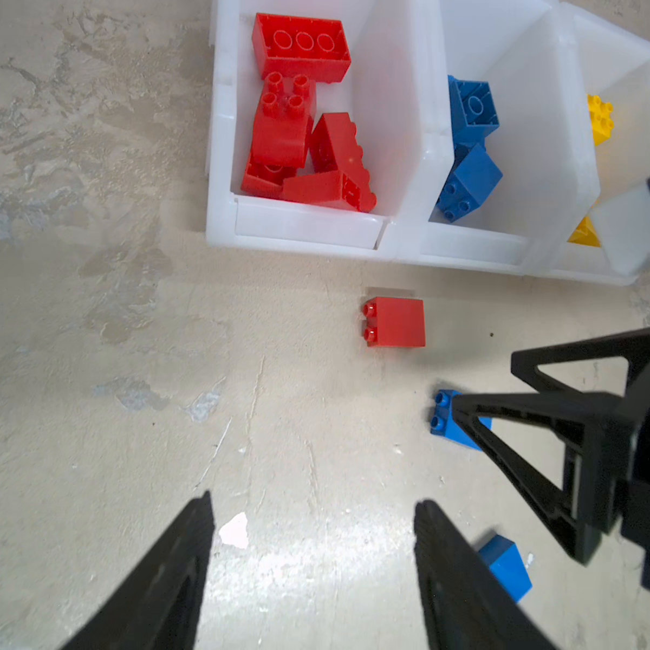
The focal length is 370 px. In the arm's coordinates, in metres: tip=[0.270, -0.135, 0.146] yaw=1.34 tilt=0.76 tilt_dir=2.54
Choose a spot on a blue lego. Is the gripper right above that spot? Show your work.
Blue lego: pixel (501, 553)
Where the gripper would land: (238, 459)
Gap right in the image ~ 0.181 m
Gap up in the image ~ -0.064 m
Image right, in the arm's axes = (cos(yaw), sin(yaw)) = (cos(1.34), sin(1.34)) = (0.229, 0.973)
Image up, in the arm's axes = (-sin(yaw), cos(yaw)) = (-0.973, 0.229)
Move = gap right * image right + gap up * image up = 0.181 * (0.229, 0.973) + (-0.064) * (-0.973, 0.229) = (0.104, 0.161) m
Target = tip + move = (0.270, -0.135) + (0.104, 0.161) = (0.374, 0.026) m
Length of the move = sqrt(0.104**2 + 0.161**2) = 0.192 m
Lined up (within 0.02 m)? 0.192 >= 0.02, so no
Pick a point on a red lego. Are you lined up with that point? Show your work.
Red lego: pixel (298, 46)
Where the gripper would land: (238, 459)
Gap right in the image ~ 0.024 m
Gap up in the image ~ 0.251 m
Image right, in the arm's axes = (cos(yaw), sin(yaw)) = (cos(1.34), sin(1.34)) = (0.229, 0.973)
Image up, in the arm's axes = (-sin(yaw), cos(yaw)) = (-0.973, 0.229)
Move = gap right * image right + gap up * image up = 0.024 * (0.229, 0.973) + 0.251 * (-0.973, 0.229) = (-0.239, 0.081) m
Target = tip + move = (0.270, -0.135) + (-0.239, 0.081) = (0.031, -0.054) m
Length of the move = sqrt((-0.239)**2 + 0.081**2) = 0.252 m
Lined up (within 0.02 m)? 0.252 >= 0.02, so no
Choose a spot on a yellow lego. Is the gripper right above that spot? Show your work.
Yellow lego: pixel (602, 109)
Where the gripper would land: (238, 459)
Gap right in the image ~ 0.304 m
Gap up in the image ~ 0.271 m
Image right, in the arm's axes = (cos(yaw), sin(yaw)) = (cos(1.34), sin(1.34)) = (0.229, 0.973)
Image up, in the arm's axes = (-sin(yaw), cos(yaw)) = (-0.973, 0.229)
Move = gap right * image right + gap up * image up = 0.304 * (0.229, 0.973) + 0.271 * (-0.973, 0.229) = (-0.194, 0.358) m
Target = tip + move = (0.270, -0.135) + (-0.194, 0.358) = (0.076, 0.223) m
Length of the move = sqrt((-0.194)**2 + 0.358**2) = 0.407 m
Lined up (within 0.02 m)? 0.407 >= 0.02, so no
